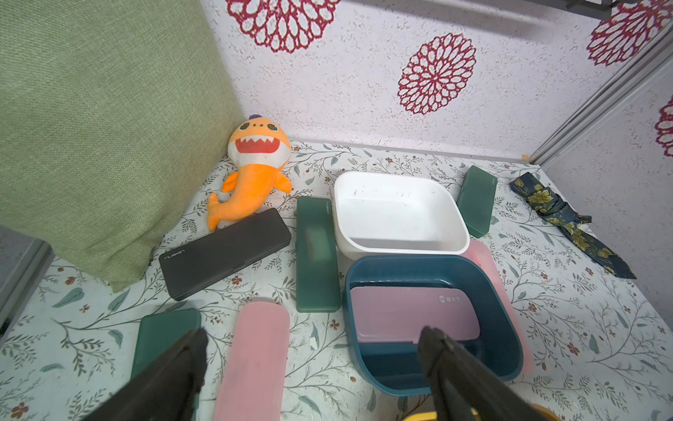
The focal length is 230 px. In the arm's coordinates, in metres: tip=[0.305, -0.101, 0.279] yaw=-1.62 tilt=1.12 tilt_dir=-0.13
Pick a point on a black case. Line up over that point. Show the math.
Black case: pixel (225, 251)
Spot straight below the gripper: (282, 380)
Offset right in the picture ≈ -0.106 m
Offset up in the picture ≈ 0.155 m
Picture right, in the arm's axes = (cos(yaw), sin(yaw)) = (cos(-1.62), sin(-1.62)) = (-0.049, -0.999)
Picture up, in the arm's axes = (-sin(yaw), cos(yaw)) = (0.999, -0.049)
Move = offset right × picture right + offset up × picture up = -0.106 × (-0.049, -0.999) + 0.155 × (0.999, -0.049) = (0.160, 0.098) m
Goal = tip + move = (0.305, -0.101) + (0.160, 0.098) = (0.465, -0.003) m
Distance to move = √(0.160² + 0.098²) = 0.188 m
Lined up before the move (within 0.02 m)? 0.188 ≥ 0.02, so no
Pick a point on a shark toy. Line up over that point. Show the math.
Shark toy: pixel (255, 171)
Spot straight below the gripper: (282, 380)
Offset right in the picture ≈ -0.080 m
Offset up in the picture ≈ 0.282 m
Picture right, in the arm's axes = (cos(yaw), sin(yaw)) = (cos(-1.62), sin(-1.62)) = (-0.049, -0.999)
Picture up, in the arm's axes = (-sin(yaw), cos(yaw)) = (0.999, -0.049)
Move = offset right × picture right + offset up × picture up = -0.080 × (-0.049, -0.999) + 0.282 × (0.999, -0.049) = (0.286, 0.066) m
Goal = tip + move = (0.305, -0.101) + (0.286, 0.066) = (0.591, -0.035) m
Distance to move = √(0.286² + 0.066²) = 0.294 m
Lined up before the move (within 0.02 m)? 0.294 ≥ 0.02, so no
